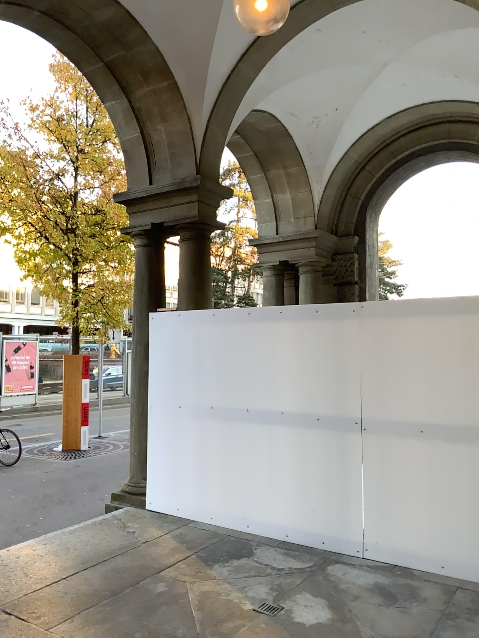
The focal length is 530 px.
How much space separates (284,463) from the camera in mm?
4770

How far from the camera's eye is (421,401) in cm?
416

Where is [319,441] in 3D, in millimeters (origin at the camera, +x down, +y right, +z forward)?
(1125, 704, 4609)

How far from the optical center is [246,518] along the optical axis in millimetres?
4887

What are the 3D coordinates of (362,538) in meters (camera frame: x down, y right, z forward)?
(1.85, 1.01, 4.32)

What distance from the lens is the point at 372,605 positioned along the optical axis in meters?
3.45

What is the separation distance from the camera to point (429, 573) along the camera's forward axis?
395 cm

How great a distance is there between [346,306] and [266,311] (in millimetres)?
771

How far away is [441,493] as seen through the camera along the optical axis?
401 cm

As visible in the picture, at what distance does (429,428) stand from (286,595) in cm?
162

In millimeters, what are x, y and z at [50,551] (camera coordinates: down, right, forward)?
(1996, -1575, 4422)

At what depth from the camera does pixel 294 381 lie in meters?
4.79

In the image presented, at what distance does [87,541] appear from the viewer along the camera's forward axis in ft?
15.2

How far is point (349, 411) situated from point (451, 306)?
1.20 m

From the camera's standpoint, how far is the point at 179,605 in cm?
344
